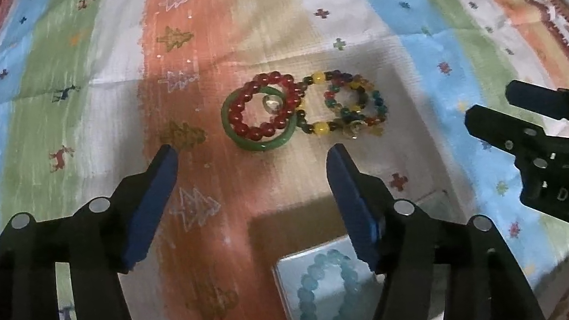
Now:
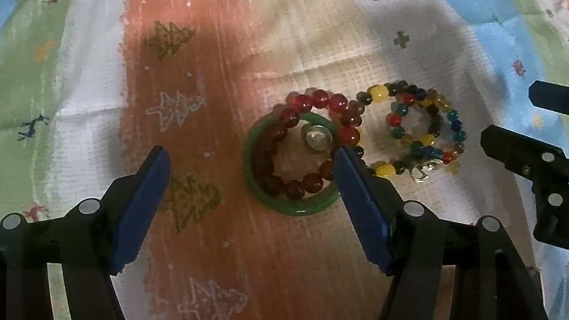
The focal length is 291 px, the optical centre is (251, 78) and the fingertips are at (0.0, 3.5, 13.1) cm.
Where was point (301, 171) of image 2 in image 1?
[260, 122]
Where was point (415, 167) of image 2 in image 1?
[345, 127]
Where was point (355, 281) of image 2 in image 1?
[300, 203]
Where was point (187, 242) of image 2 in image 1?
[180, 163]
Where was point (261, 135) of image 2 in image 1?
[235, 100]
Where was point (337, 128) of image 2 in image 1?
[286, 96]
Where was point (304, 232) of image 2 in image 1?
[261, 163]
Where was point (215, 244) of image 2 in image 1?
[199, 165]
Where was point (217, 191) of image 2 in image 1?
[203, 132]
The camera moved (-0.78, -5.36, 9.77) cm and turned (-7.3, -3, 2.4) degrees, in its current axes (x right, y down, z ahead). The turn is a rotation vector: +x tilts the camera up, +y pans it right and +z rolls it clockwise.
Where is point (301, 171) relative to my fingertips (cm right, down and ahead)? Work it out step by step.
Match in image 1: (260, 122)
Lens distortion: small
Corrected for the turn = (260, 122) rotated by (7.3, 3, -2.4) degrees = (276, 84)
Shift in y = 84 - 171 = -87 px
Pixels from centre = 84 - 78 = 6 px
Depth = (focal length × move down - pixels from centre × move ahead) / shift = (291 × (-5.36) - 6 × 9.77) / (-87) = (-1559.76 - 58.62) / (-87) = -1618.38 / (-87) = 18.6 cm
Right of the camera ≈ 3.3 cm
Down from the camera ≈ 6.2 cm
Offset = (right, down, depth) - fingertips = (3.3, 6.2, 18.6) - (0.0, 3.5, 13.1) = (3.3, 2.7, 5.5) cm
Between the fingers? no
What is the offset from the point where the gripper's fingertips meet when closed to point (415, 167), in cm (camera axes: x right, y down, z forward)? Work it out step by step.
Match in image 1: (345, 127)
Lens distortion: too large to triangulate
Depth ≈ 17.4 cm
Right of the camera ≈ 11.6 cm
Down from the camera ≈ 6.3 cm
Offset = (right, down, depth) - fingertips = (11.6, 6.3, 17.4) - (0.0, 3.5, 13.1) = (11.6, 2.8, 4.3) cm
Between the fingers? no
